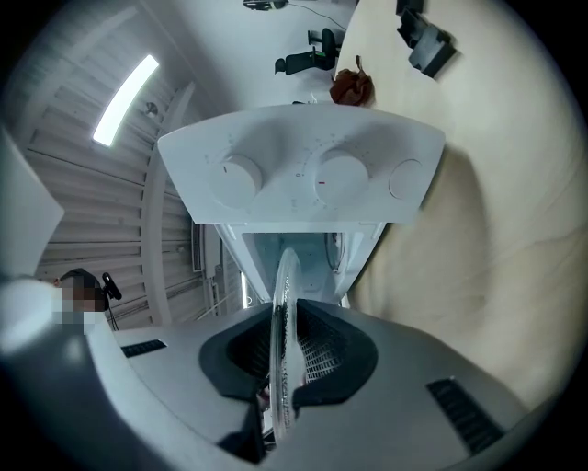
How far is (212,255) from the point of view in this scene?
2.648 m

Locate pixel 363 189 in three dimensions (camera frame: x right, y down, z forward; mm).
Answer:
(49, -31, 85)

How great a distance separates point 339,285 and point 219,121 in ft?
1.119

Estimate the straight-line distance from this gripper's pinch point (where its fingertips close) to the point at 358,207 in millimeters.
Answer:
102

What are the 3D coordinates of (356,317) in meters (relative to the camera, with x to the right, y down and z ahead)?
(0.040, 0.051, 0.073)

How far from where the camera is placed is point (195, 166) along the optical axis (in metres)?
0.090

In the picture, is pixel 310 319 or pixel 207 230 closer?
pixel 310 319

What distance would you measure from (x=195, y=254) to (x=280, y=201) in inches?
109.84

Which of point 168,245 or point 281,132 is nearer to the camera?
point 281,132

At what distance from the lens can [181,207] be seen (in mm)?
2116

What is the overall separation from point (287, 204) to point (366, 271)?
0.794 ft

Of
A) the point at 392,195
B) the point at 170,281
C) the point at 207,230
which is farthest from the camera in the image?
the point at 207,230

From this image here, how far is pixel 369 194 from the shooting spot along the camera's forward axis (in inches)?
4.08

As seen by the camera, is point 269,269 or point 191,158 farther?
point 269,269

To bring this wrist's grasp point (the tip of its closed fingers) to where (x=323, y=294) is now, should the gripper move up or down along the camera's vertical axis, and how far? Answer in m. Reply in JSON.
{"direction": "down", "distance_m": 0.126}

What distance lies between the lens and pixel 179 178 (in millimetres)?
97

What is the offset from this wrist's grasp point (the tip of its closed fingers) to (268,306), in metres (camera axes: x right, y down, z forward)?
(-0.010, 0.001, -0.010)

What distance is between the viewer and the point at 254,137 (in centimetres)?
7.9

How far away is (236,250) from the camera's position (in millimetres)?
217

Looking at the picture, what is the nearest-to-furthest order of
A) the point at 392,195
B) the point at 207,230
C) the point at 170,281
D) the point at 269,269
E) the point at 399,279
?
the point at 392,195, the point at 399,279, the point at 269,269, the point at 170,281, the point at 207,230

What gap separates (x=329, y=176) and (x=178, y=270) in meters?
2.889

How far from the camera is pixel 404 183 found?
0.093 meters

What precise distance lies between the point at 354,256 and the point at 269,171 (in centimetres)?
19.4

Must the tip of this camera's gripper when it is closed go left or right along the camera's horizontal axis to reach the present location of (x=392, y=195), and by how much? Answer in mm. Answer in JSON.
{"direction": "right", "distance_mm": 95}

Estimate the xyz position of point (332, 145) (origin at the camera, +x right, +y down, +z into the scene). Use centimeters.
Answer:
(2.7, -5.9, 8.1)

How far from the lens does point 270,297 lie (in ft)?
1.189

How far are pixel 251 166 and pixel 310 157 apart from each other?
1.58 inches
